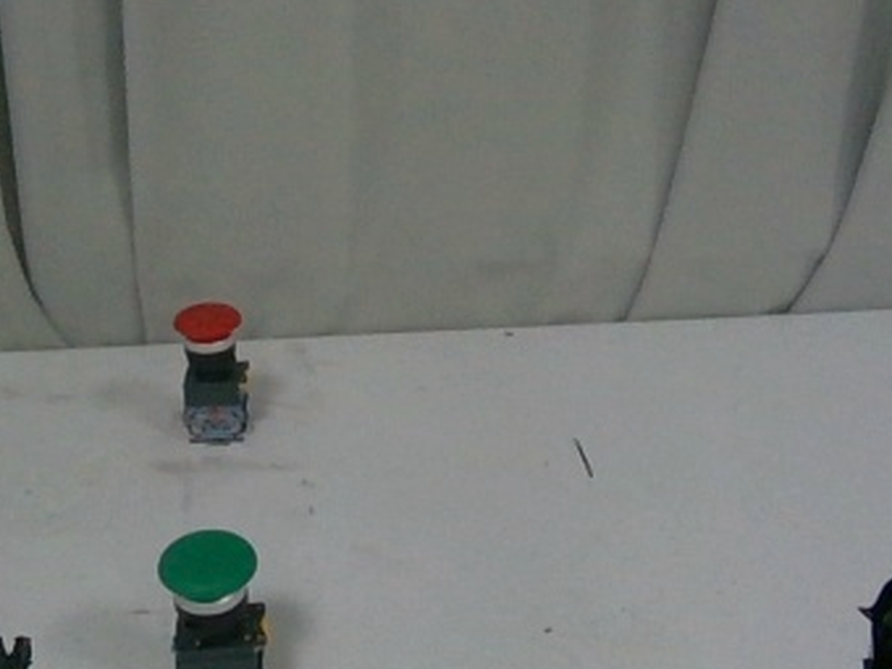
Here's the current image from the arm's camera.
What is the distance between the camera and the green-capped button at x=208, y=565? Roughly is fine.
approximately 40cm

Is the green-capped button at x=208, y=565 more than 6.5cm in width? (yes/no)
no

Quick one: depth of the red-capped button at x=208, y=321? Roughly is fine.
approximately 59cm

